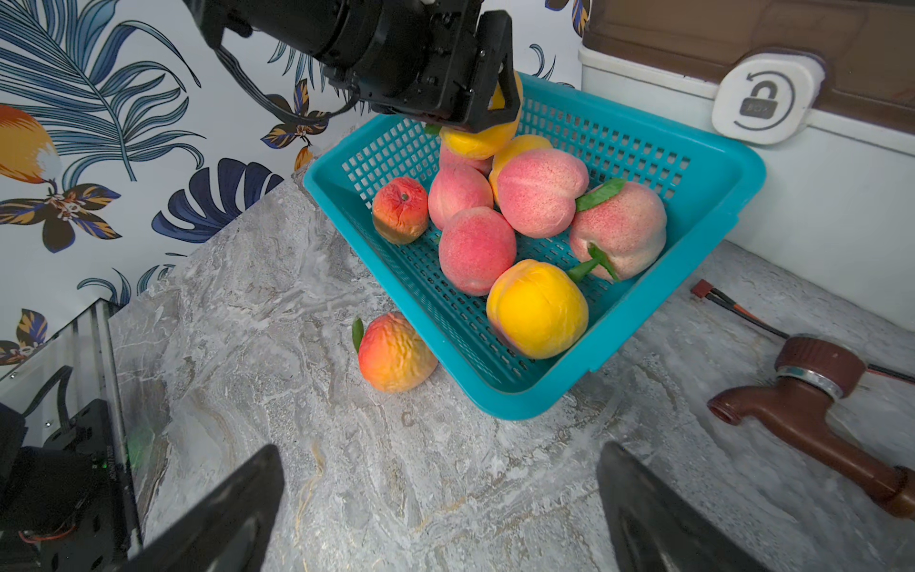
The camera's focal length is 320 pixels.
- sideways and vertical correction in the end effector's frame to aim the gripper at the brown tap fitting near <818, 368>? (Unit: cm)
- right by 24.6 cm, down by 5.5 cm
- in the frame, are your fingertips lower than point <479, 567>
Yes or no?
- no
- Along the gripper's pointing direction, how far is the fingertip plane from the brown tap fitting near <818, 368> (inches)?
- 4.1 in
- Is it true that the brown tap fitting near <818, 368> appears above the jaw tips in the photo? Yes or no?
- yes
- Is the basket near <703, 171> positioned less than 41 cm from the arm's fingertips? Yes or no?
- yes
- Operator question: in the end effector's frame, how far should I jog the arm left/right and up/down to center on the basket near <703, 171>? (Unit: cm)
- right by 20.3 cm, up by 4.7 cm
